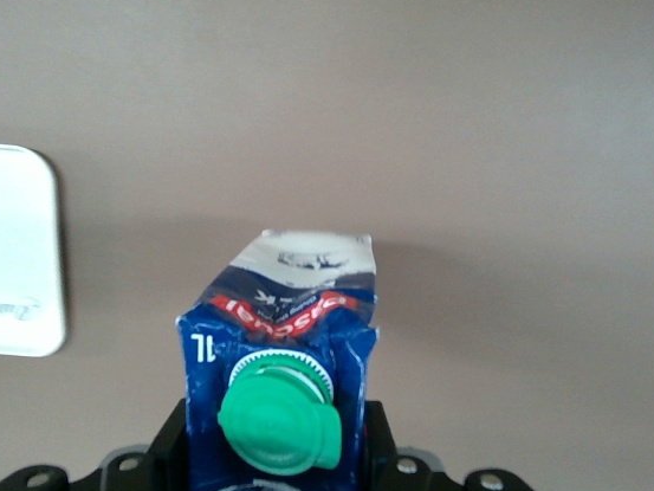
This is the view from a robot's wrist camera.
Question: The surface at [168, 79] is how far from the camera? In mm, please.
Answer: Roughly 421 mm.

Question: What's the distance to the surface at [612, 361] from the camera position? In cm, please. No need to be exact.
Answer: Looks like 49 cm.

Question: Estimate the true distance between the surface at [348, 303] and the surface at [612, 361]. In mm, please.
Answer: My estimate is 475 mm.

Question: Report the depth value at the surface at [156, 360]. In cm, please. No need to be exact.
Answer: Close to 49 cm.

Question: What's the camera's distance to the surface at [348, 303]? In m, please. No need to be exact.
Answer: It's roughly 0.14 m from the lens.

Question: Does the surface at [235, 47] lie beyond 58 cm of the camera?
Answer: No

